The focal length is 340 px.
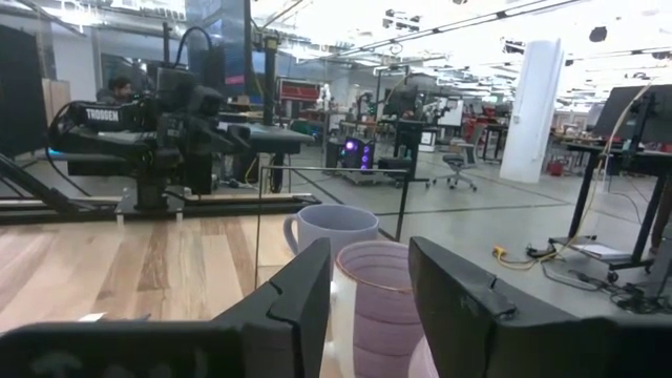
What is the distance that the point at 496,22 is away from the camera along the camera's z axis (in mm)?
5242

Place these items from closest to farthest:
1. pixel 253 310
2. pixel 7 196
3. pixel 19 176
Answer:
pixel 253 310 < pixel 19 176 < pixel 7 196

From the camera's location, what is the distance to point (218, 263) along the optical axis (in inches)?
21.32

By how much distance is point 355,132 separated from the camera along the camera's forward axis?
5.282 m

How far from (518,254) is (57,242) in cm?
316.1

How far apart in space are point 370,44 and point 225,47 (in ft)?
16.784

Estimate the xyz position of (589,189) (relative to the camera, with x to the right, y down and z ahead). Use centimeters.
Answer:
(228.8, -1.4, 306.2)

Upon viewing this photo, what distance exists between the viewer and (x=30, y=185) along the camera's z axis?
2.008 ft

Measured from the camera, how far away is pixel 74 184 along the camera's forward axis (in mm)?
874

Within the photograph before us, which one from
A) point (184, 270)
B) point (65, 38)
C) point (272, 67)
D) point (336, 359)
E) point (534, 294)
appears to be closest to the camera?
point (336, 359)

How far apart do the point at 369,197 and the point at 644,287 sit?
8.660 feet

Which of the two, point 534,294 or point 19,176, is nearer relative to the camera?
point 19,176

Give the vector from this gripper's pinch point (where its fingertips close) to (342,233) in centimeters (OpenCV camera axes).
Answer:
(-0.5, 2.3, 22.1)

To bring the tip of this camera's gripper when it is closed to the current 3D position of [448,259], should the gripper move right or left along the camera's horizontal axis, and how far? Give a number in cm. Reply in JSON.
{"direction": "right", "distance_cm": 1.8}

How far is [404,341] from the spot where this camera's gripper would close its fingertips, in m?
0.153

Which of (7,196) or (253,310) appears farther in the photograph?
(7,196)

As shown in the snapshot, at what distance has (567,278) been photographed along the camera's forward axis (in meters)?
2.558

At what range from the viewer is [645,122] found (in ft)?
7.792

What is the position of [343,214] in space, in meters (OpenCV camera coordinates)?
(0.008, 0.028, 0.402)

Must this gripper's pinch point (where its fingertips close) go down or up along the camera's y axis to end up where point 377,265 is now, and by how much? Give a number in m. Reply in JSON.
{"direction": "down", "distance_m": 0.046}

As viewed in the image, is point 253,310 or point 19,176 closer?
point 253,310

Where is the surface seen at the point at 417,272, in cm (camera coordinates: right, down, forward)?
(2.3, 2.3, 9.8)

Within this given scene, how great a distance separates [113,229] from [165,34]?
5.014m

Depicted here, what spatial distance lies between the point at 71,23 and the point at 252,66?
5.316 meters

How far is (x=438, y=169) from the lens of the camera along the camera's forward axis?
5.427 m

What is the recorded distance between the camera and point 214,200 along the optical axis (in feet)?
2.645

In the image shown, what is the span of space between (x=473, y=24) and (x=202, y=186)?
558.4 cm
